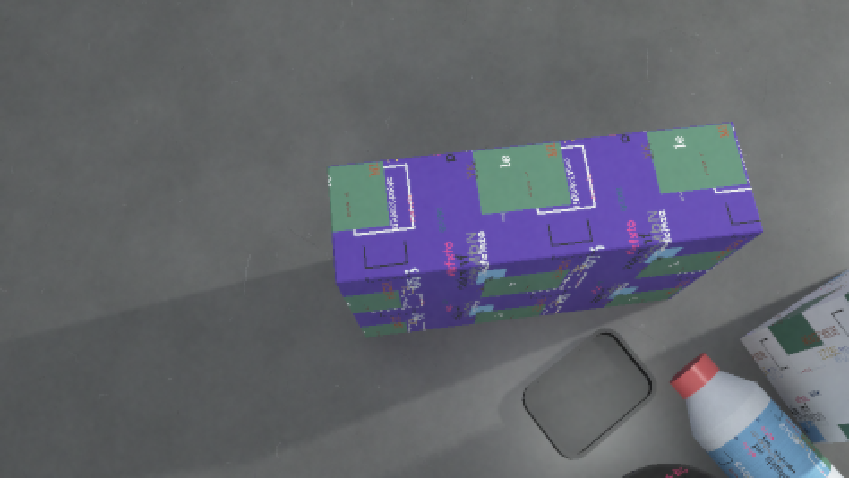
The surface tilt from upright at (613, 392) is 90°.
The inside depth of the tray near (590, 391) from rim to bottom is 8 mm.
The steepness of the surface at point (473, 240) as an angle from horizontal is 0°.
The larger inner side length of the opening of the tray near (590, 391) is 75 mm.
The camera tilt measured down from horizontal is 74°.
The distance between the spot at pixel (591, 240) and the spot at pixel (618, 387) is 177 mm.
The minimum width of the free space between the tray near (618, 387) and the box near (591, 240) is 16 mm.
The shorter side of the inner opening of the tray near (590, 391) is 51 mm.
